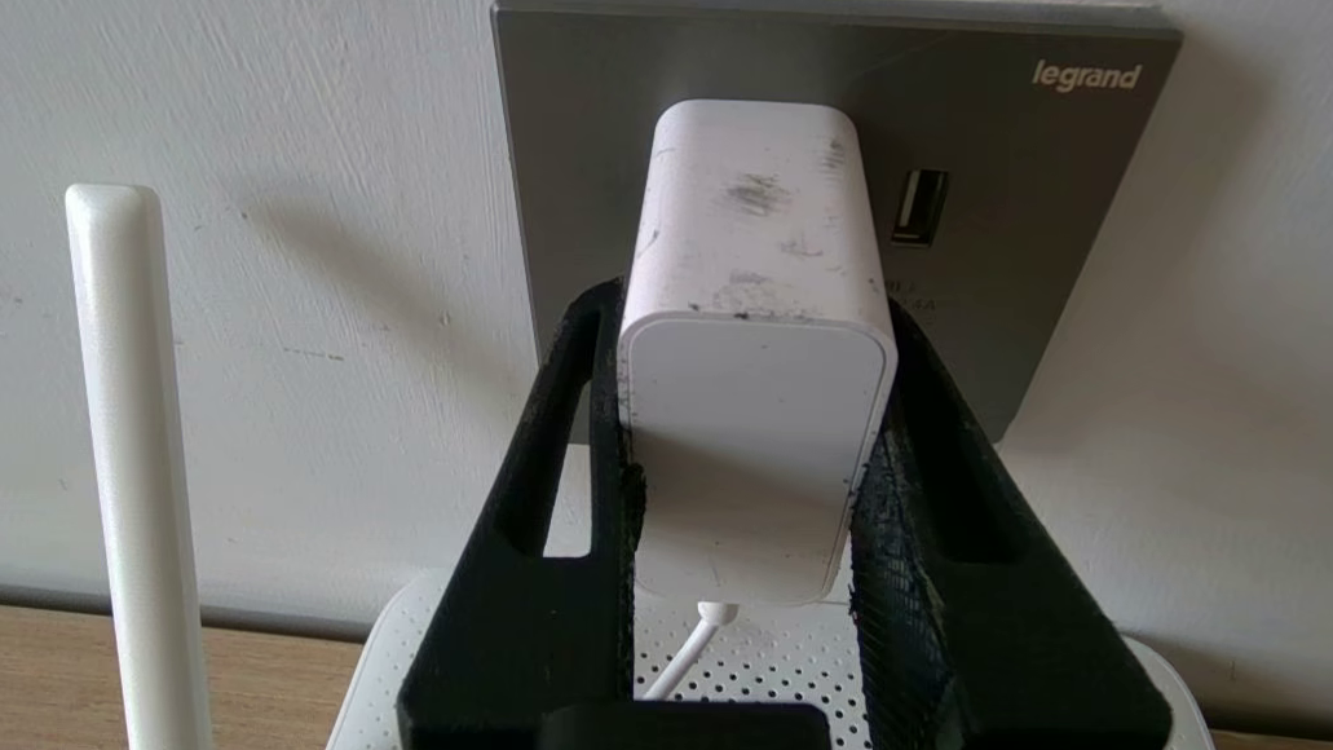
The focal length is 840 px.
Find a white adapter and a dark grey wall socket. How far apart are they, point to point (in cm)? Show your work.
White adapter: pixel (757, 351), depth ~ 9.5 cm
Dark grey wall socket: pixel (993, 95), depth ~ 12.2 cm
Difference across the image ~ 5.3 cm
Depth difference = 12.2 - 9.5 = 2.7 cm
Distance = sqrt(difference across the image**2 + depth difference**2) = sqrt(5.3**2 + 2.7**2) = 5.9 cm
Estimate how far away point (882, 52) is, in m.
0.120
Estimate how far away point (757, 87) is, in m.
0.125
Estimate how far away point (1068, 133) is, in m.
0.125
